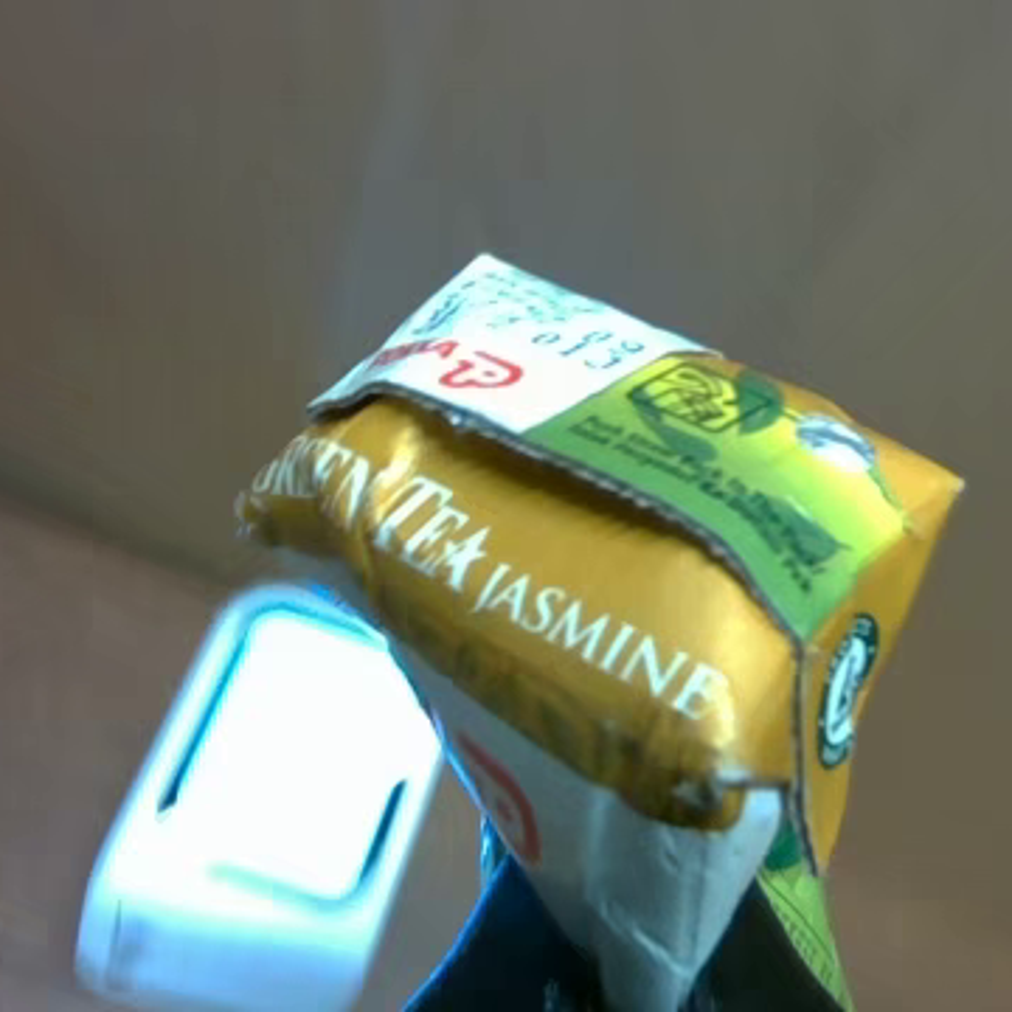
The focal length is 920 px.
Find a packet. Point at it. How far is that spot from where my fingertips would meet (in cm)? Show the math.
Where the fingertips would meet: at (622, 837), depth ≈ 9.5 cm
Packet: at (622, 532), depth ≈ 6.5 cm
Forward = object depth - fingertip depth = 6.5 - 9.5 = -3.0 cm
Right of the fingertips ≈ 0.0 cm
Down from the fingertips ≈ -3.3 cm
Straight-line distance = √(forward² + right² + down²) = √((-3.0)² + 0.0² + (-3.3)²) = 4.5 cm
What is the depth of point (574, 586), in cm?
6.4
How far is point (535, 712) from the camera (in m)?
0.063
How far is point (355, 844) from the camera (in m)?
0.303
